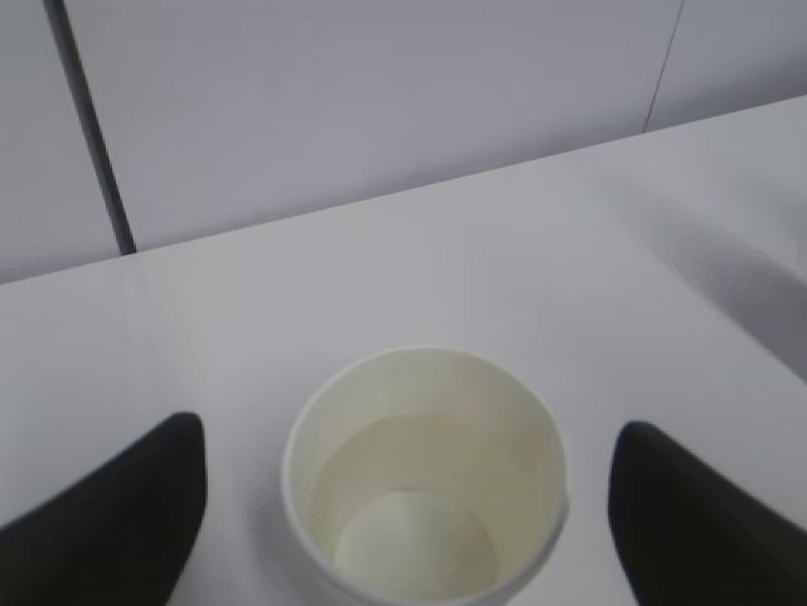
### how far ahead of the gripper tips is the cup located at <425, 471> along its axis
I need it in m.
The cup located at <425, 471>: 0.081 m.

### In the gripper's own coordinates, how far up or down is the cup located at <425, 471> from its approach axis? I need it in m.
It's 0.069 m down in the gripper's frame.

